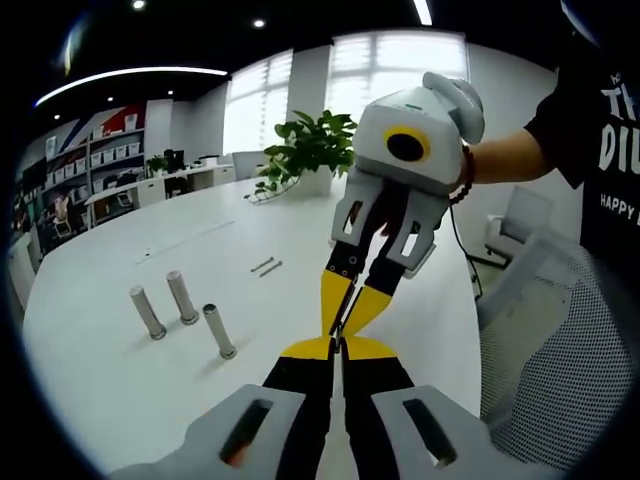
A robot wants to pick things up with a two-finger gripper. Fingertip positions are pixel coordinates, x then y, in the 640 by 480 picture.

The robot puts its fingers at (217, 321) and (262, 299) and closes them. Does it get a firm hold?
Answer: No

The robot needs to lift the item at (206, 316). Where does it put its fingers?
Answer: [[201, 337], [235, 325]]

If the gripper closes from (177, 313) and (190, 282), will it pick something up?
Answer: Yes

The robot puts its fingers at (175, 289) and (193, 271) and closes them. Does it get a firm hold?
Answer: No

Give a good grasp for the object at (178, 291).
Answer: [[166, 303], [196, 291]]

